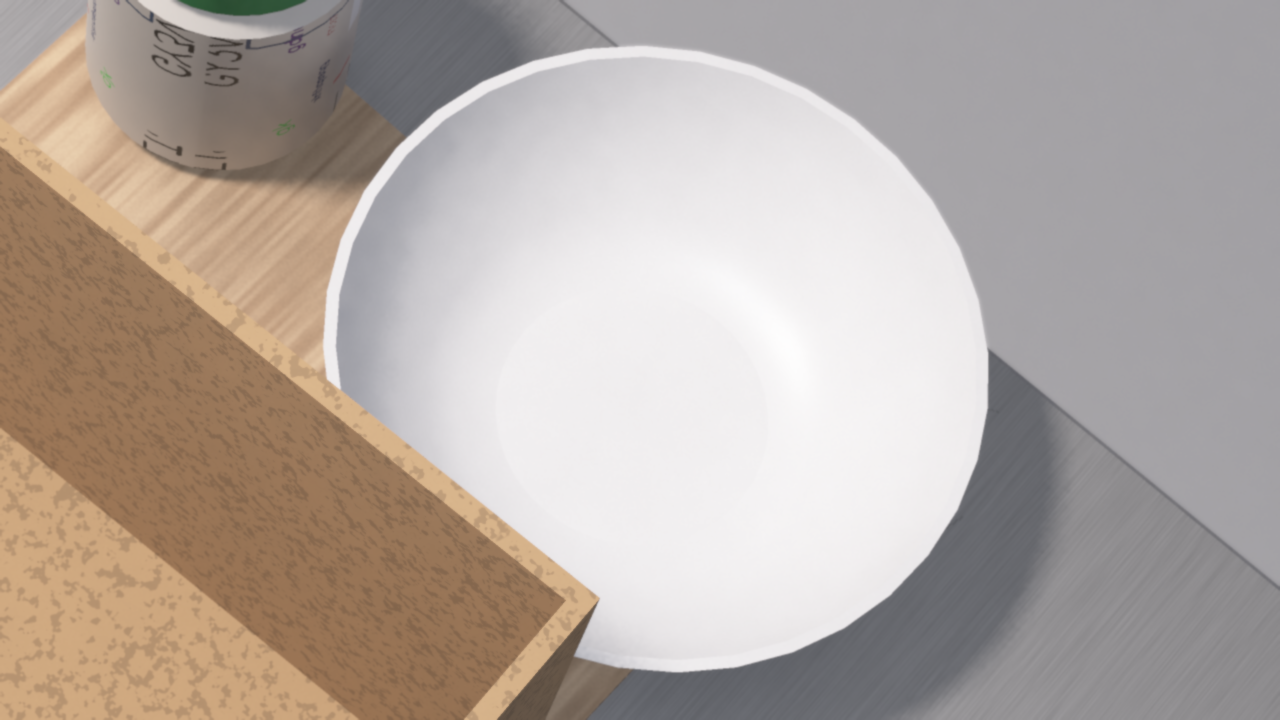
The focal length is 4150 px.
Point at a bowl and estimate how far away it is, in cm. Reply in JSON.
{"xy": [671, 344], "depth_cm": 107.0}
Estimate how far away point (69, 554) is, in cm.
102.8
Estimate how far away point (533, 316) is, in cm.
106.6
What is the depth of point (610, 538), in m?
1.047
